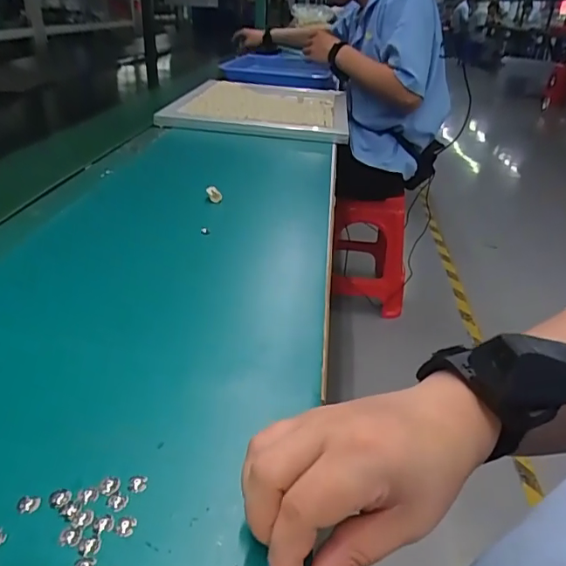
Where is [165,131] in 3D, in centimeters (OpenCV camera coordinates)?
(-22.2, -28.6, 93.4)

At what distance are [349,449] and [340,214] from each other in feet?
4.750

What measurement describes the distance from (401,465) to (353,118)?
1.361 meters

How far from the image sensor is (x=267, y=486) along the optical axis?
8.78 inches

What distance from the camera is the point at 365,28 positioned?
51.07 inches

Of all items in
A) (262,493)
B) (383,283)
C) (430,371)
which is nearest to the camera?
(262,493)

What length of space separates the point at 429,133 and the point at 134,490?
1.378 meters

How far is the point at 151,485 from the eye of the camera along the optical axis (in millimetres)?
268

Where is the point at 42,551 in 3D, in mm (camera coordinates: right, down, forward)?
(-112, 125, 231)

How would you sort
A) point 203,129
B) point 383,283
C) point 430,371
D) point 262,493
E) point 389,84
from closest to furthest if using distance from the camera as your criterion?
point 262,493, point 430,371, point 203,129, point 389,84, point 383,283

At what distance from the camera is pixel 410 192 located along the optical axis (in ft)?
5.331

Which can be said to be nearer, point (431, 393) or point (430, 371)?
point (431, 393)

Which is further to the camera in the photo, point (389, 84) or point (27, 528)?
point (389, 84)

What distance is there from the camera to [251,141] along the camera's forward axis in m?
0.950

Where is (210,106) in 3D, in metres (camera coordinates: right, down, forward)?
(-0.148, -0.361, 1.017)

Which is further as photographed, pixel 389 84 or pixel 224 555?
pixel 389 84

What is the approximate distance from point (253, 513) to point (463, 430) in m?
0.111

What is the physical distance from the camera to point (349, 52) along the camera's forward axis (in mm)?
1340

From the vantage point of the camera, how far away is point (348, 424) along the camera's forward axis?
0.233 m

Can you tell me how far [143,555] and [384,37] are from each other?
4.258 ft

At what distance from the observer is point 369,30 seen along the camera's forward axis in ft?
4.160

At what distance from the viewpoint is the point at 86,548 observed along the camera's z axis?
23.5 cm

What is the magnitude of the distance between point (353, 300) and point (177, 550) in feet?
4.861
